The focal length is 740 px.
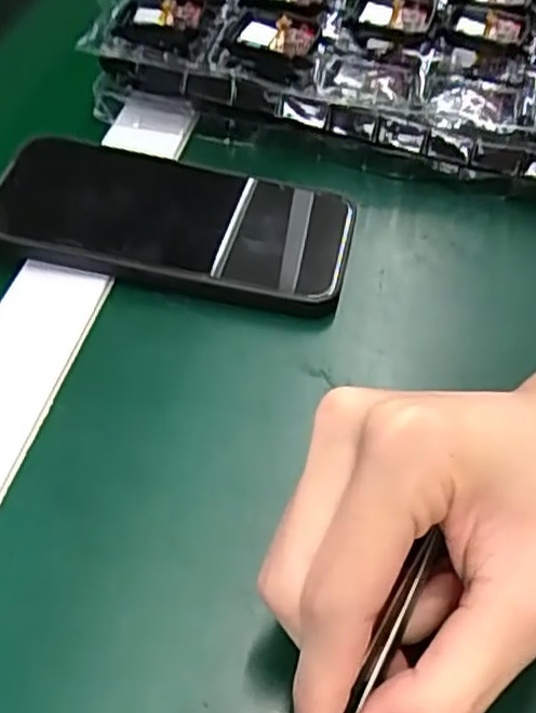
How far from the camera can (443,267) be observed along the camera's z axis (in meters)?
0.361

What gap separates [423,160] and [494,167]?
37 mm

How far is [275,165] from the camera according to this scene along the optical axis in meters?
0.419

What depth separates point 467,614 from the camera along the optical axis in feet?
0.609

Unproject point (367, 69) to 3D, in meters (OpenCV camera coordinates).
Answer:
(0.054, -0.149, 0.416)

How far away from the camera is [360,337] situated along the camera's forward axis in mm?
324

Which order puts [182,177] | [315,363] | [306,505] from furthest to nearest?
1. [182,177]
2. [315,363]
3. [306,505]

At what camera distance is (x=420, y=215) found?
0.385 meters

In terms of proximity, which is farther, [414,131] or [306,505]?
[414,131]

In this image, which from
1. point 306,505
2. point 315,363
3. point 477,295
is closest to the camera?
point 306,505

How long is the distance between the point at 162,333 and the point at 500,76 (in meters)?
0.231

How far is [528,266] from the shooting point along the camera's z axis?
371 millimetres

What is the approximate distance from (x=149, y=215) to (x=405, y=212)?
12.8 cm

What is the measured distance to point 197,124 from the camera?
419mm

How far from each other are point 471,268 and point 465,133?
0.233 feet

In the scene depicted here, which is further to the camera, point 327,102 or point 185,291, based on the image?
point 327,102

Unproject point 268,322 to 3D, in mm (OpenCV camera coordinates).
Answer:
(1, -14, 332)

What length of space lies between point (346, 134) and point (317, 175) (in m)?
0.028

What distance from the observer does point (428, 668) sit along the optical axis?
18.1cm

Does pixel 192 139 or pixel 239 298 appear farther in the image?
pixel 192 139

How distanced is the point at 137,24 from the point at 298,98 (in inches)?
3.54

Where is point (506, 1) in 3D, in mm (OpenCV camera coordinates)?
(135, -195, 440)

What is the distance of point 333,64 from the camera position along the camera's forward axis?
41.8 cm
